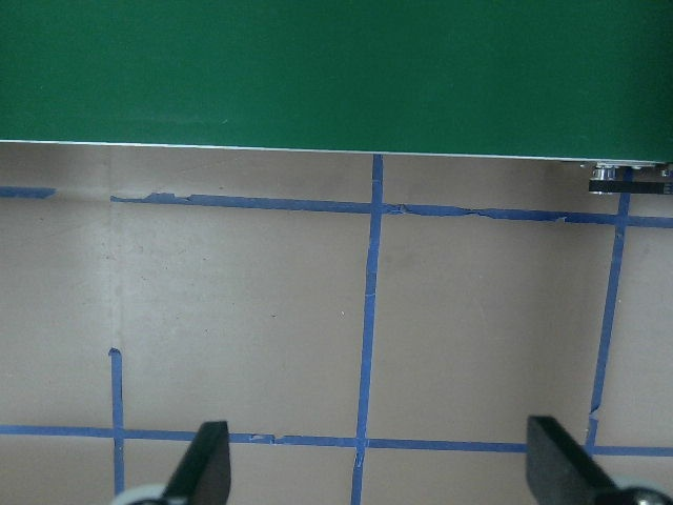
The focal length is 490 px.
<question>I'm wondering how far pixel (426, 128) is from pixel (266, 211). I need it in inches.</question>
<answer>6.6 inches.</answer>
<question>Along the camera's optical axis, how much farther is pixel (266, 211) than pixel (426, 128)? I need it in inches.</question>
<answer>3.2 inches.</answer>
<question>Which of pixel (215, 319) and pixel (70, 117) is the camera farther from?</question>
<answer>Pixel (215, 319).</answer>
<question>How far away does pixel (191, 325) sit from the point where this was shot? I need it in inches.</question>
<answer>18.6 inches.</answer>
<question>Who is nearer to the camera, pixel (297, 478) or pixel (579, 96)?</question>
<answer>Pixel (579, 96).</answer>
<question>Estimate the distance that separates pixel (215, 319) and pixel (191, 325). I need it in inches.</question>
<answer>0.9 inches.</answer>
